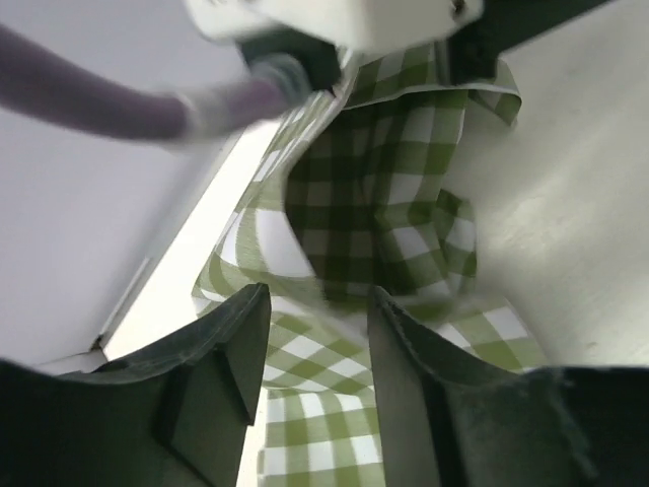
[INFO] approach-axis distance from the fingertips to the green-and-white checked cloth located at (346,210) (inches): 8
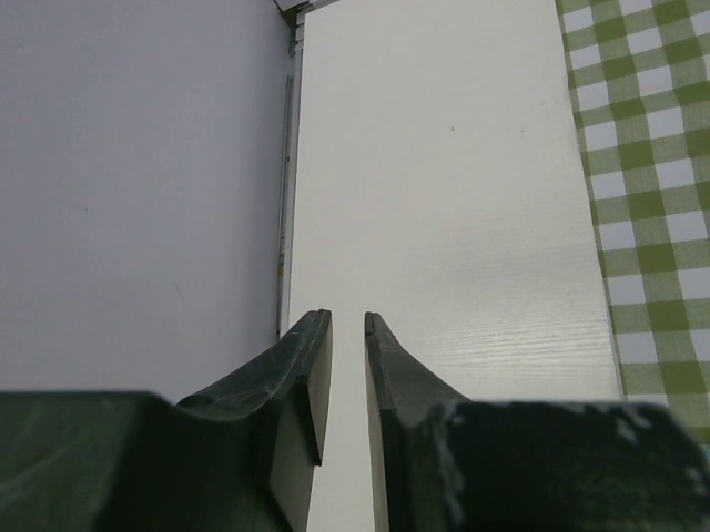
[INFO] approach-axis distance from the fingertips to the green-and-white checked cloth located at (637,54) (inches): 13
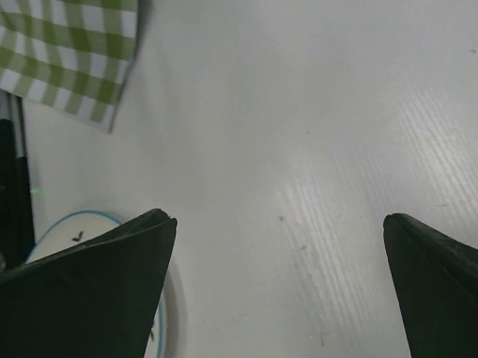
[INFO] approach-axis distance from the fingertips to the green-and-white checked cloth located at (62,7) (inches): 12
